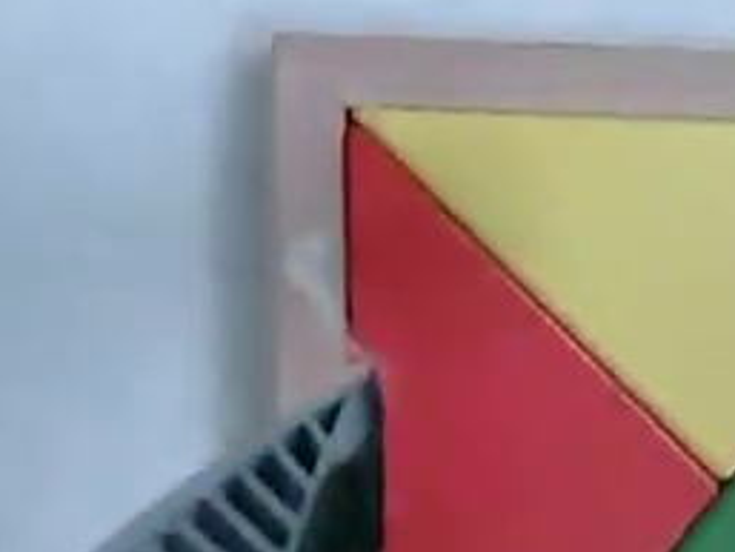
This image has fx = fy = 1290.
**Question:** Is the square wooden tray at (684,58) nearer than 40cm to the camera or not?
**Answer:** yep

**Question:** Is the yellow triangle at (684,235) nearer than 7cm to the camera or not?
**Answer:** nope

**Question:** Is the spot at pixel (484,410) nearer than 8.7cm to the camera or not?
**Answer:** nope

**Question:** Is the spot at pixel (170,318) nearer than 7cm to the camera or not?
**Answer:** nope

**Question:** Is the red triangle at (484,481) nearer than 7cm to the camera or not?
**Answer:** nope

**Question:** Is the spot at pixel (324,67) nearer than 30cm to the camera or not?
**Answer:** yep

